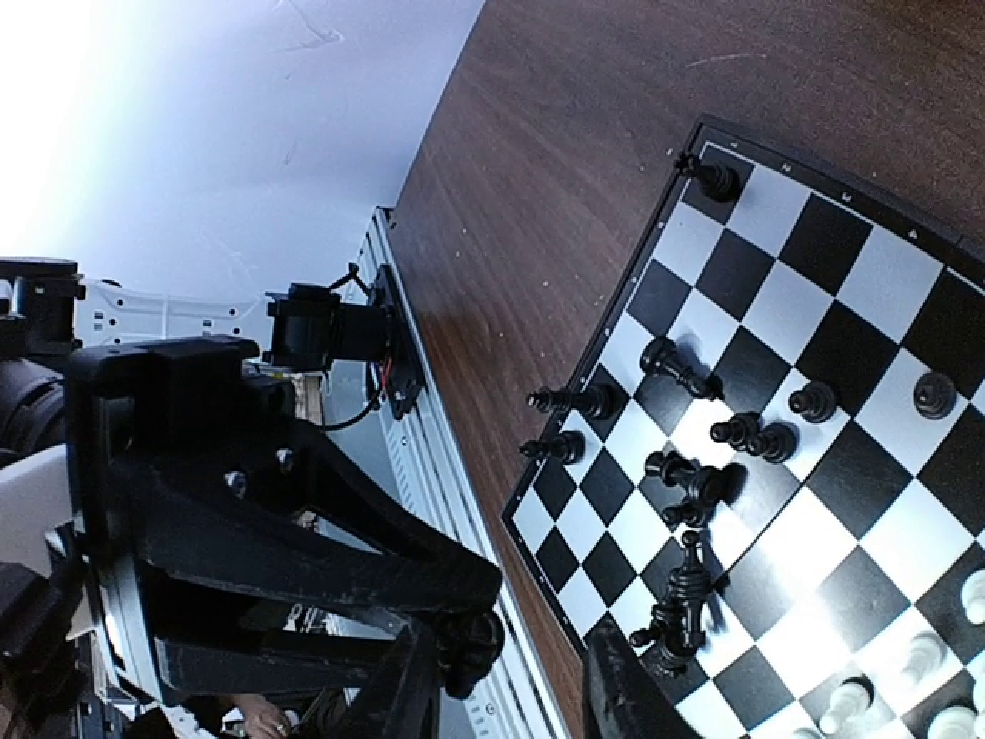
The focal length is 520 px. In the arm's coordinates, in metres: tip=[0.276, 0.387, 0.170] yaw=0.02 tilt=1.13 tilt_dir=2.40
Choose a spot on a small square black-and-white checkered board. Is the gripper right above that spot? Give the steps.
Small square black-and-white checkered board: pixel (842, 553)
Going straight down, the gripper lands at: (815, 555)
Error right in the picture ~ 0.012 m
Error up in the picture ~ 0.001 m
Picture right, in the arm's axes = (cos(yaw), sin(yaw)) = (cos(0.02), sin(0.02)) = (1.000, 0.020)
Picture up, in the arm's axes = (-sin(yaw), cos(yaw)) = (-0.020, 1.000)
Move = error right * picture right + error up * picture up = 0.012 * (1.000, 0.020) + 0.001 * (-0.020, 1.000) = (0.012, 0.001) m
Goal = tip + move = (0.276, 0.387) + (0.012, 0.001) = (0.288, 0.388) m
Length of the move = sqrt(0.012**2 + 0.001**2) = 0.012 m
Lined up (within 0.02 m)? 0.012 < 0.02, so yes
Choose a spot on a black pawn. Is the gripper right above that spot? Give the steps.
Black pawn: pixel (934, 393)
Going straight down, the gripper lands at: (815, 555)
Error right in the picture ~ 0.054 m
Error up in the picture ~ 0.051 m
Picture right, in the arm's axes = (cos(yaw), sin(yaw)) = (cos(0.02), sin(0.02)) = (1.000, 0.020)
Picture up, in the arm's axes = (-sin(yaw), cos(yaw)) = (-0.020, 1.000)
Move = error right * picture right + error up * picture up = 0.054 * (1.000, 0.020) + 0.051 * (-0.020, 1.000) = (0.053, 0.052) m
Goal = tip + move = (0.276, 0.387) + (0.053, 0.052) = (0.329, 0.439) m
Length of the move = sqrt(0.053**2 + 0.052**2) = 0.074 m
Lined up (within 0.02 m)? 0.074 >= 0.02, so no
